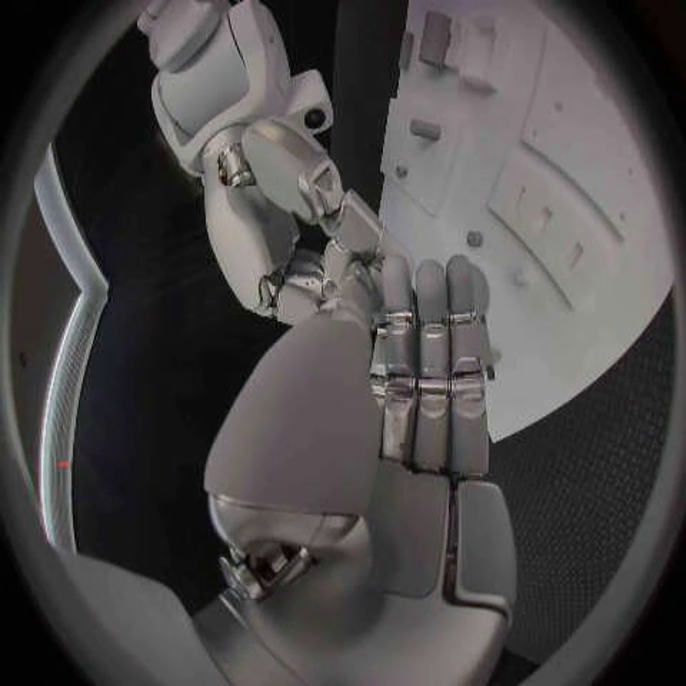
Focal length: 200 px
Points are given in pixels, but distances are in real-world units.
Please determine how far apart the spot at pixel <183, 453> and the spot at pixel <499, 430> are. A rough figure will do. about 916 millimeters
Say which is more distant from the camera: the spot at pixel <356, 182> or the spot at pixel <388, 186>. the spot at pixel <356, 182>
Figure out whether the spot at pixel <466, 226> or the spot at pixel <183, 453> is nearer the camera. the spot at pixel <466, 226>
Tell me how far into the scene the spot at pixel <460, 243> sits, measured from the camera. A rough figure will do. about 200 millimeters
